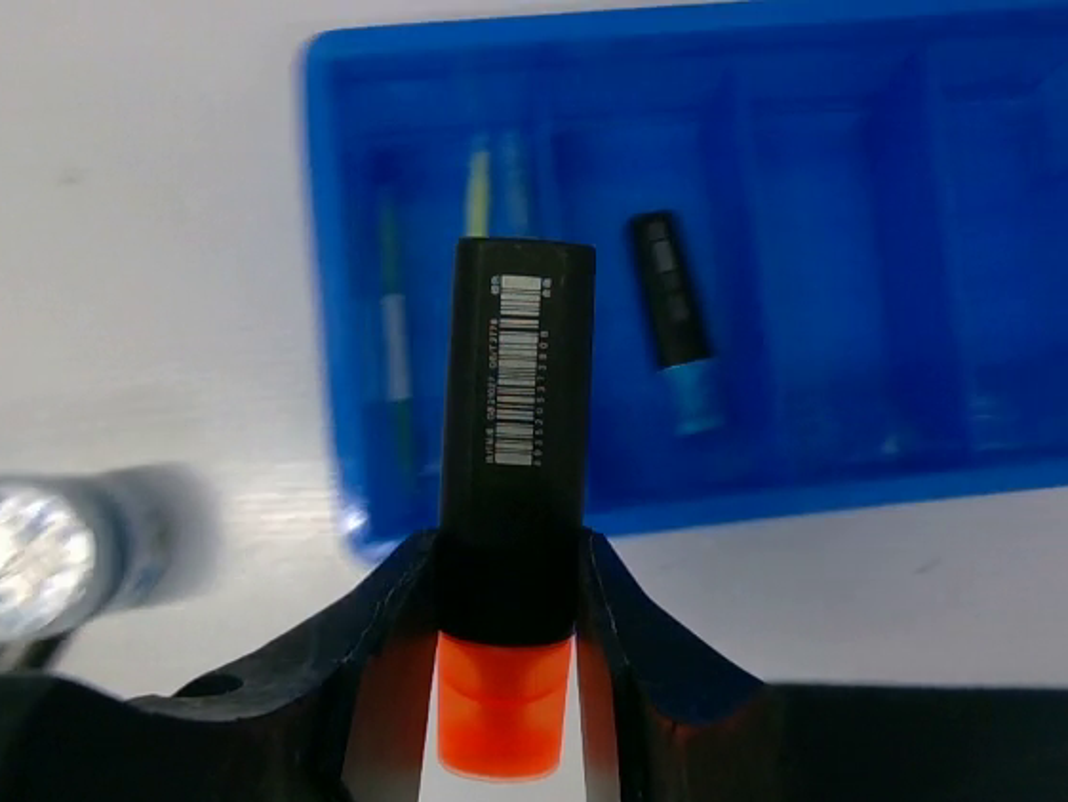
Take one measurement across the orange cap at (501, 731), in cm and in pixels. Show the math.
True span: about 2.6 cm
Edges: (500, 780), (504, 648)
Span in the image = sqrt((504 - 500)^2 + (780 - 648)^2) = 132 px
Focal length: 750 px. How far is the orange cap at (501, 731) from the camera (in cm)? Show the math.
Distance = focal length * true span / span in the image = 750 * 2.6 / 132 = 14.8 cm
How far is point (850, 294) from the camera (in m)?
0.366
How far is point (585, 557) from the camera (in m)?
0.128
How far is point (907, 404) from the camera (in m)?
0.355
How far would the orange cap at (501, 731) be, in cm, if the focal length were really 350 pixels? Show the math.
Distance = focal length * true span / span in the image = 350 * 2.6 / 132 = 6.9 cm
